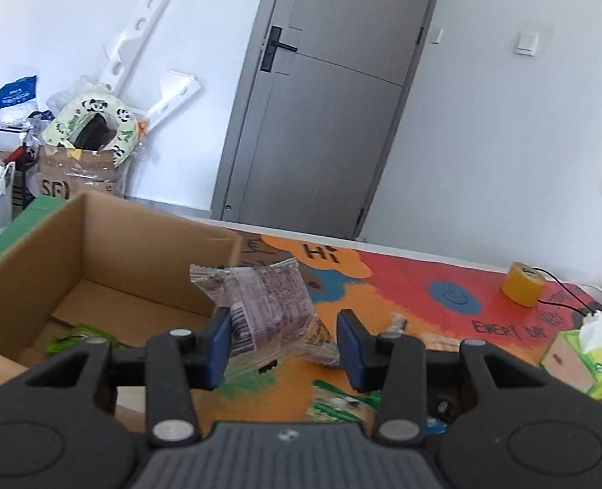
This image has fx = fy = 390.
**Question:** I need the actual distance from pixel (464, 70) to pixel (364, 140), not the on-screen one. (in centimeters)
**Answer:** roughly 70 centimeters

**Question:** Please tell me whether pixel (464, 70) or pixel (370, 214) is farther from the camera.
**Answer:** pixel (370, 214)

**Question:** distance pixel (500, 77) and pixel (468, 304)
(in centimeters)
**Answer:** roughly 108 centimeters

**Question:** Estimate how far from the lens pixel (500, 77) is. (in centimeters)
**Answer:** roughly 120 centimeters

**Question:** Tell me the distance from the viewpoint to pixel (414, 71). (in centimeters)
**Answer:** roughly 182 centimeters

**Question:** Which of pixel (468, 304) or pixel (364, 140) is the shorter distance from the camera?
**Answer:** pixel (468, 304)

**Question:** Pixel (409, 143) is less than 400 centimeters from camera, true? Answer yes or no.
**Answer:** yes

